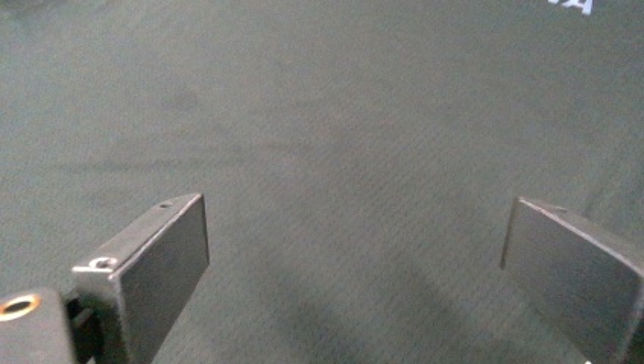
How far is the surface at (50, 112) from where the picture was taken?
201mm
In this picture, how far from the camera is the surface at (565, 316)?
73mm
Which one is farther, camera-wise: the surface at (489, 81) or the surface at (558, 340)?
The surface at (489, 81)
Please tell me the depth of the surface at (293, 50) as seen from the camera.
196mm
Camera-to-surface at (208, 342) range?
127mm
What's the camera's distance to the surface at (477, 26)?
189mm
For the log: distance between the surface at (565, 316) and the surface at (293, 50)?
178mm
